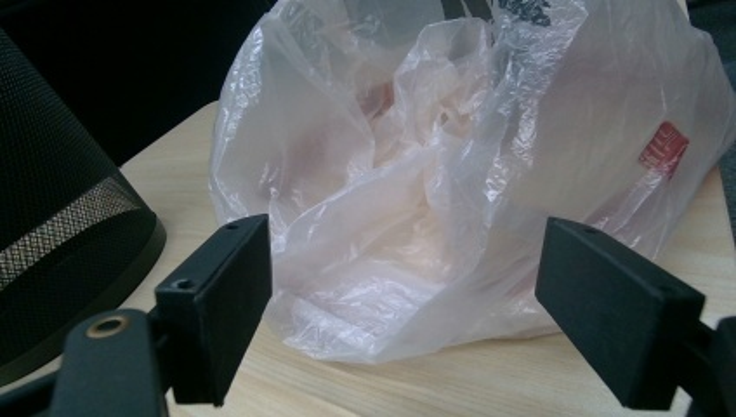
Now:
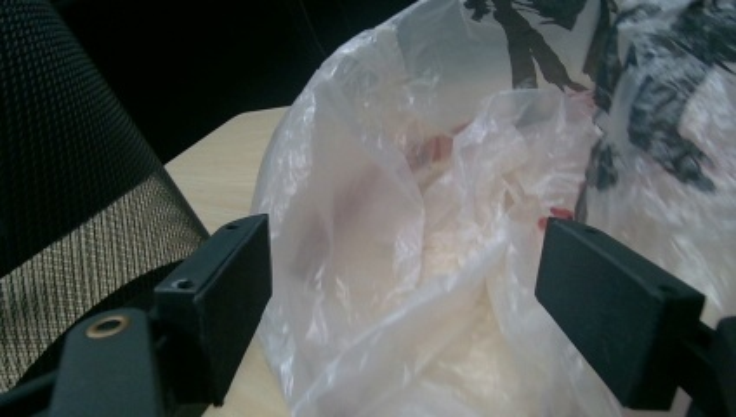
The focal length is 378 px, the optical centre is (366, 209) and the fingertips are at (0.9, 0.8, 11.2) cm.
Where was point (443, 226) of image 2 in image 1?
[392, 155]
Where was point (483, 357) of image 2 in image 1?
[423, 241]
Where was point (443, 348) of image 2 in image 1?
[386, 232]
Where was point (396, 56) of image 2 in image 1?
[338, 2]
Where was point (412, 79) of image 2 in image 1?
[355, 24]
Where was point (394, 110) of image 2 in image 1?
[341, 52]
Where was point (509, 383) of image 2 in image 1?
[442, 253]
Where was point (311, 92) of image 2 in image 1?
[258, 29]
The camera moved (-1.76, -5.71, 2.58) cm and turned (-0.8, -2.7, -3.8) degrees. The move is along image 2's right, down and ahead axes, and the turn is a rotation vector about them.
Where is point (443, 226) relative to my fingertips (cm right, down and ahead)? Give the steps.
In image 1: (392, 155)
Lens distortion: small
Corrected for the turn = (392, 155) rotated by (0.8, 2.7, 3.8) degrees = (414, 152)
Shift in y = 152 − 226 = -74 px
Pixels from centre = 152 − 209 = -57 px
Depth = (focal length × move down − pixels from centre × move ahead) / shift = (378 × (-5.71) − (-57) × 2.58) / (-74) = (-2158.38 − (-147.06)) / (-74) = -2011.32 / (-74) = 27.2 cm
Right of the camera = (x − centre x) × depth / focal length = (443 − 366) × 27.2 / 378 = 5.5 cm
Down from the camera = (y − centre y) × depth / focal length = (226 − 209) × 27.2 / 378 = 1.2 cm
From the fingertips = (right, down, depth) − fingertips = (5.5, 1.2, 27.2) − (0.9, 0.8, 11.2) = (4.6, 0.4, 16.0) cm
Between the fingers? no
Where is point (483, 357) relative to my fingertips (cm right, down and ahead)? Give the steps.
In image 1: (423, 241)
Lens distortion: small
Corrected for the turn = (423, 241) rotated by (0.8, 2.7, 3.8) degrees = (439, 240)
Shift in y = 240 − 357 = -117 px
Pixels from centre = 240 − 209 = 31 px
Depth = (focal length × move down − pixels from centre × move ahead) / shift = (378 × (-5.71) − 31 × 2.58) / (-117) = (-2158.38 − 79.98) / (-117) = -2238.36 / (-117) = 19.1 cm
Right of the camera = (x − centre x) × depth / focal length = (483 − 366) × 19.1 / 378 = 5.9 cm
Down from the camera = (y − centre y) × depth / focal length = (357 − 209) × 19.1 / 378 = 7.5 cm
From the fingertips = (right, down, depth) − fingertips = (5.9, 7.5, 19.1) − (0.9, 0.8, 11.2) = (5.0, 6.7, 7.9) cm
Between the fingers? no
